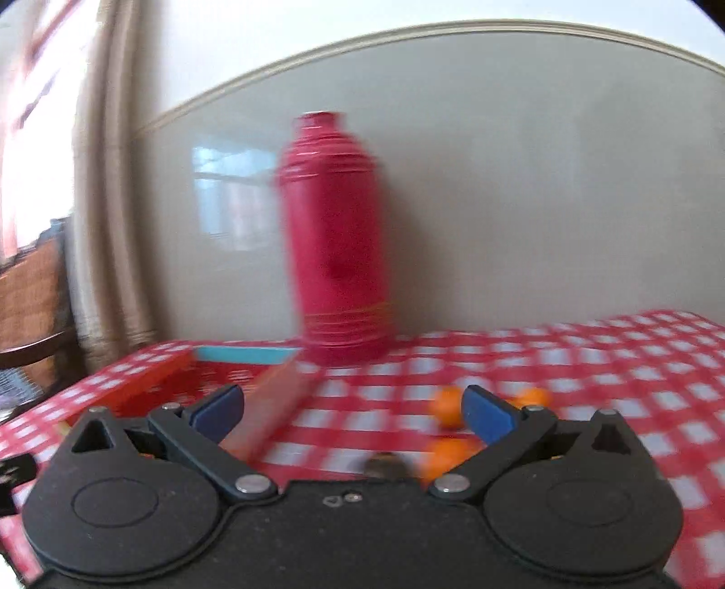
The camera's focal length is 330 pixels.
Between the surface at [322, 467] and the surface at [212, 294], the more distant from the lens is the surface at [212, 294].
Between the surface at [273, 45] and the surface at [637, 265], the more distant from the lens is the surface at [273, 45].
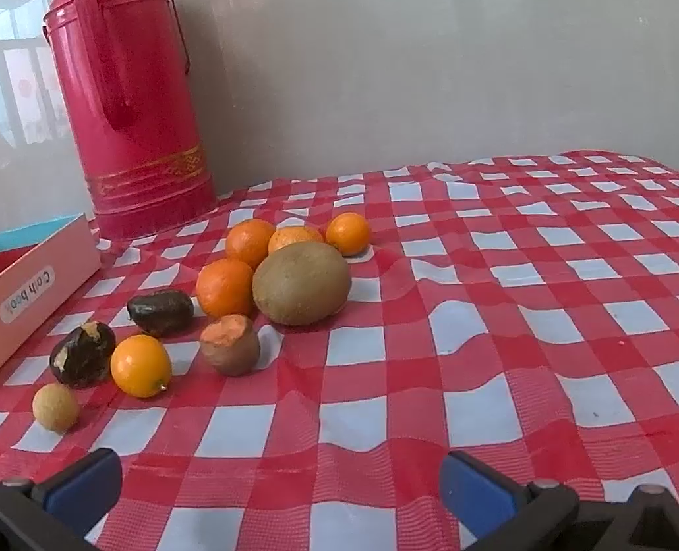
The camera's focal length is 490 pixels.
Between the surface at [495, 26] and the surface at [442, 493], the more distant from the lens is the surface at [495, 26].
Between the surface at [661, 359] and the surface at [192, 116], the more distant from the lens is the surface at [192, 116].
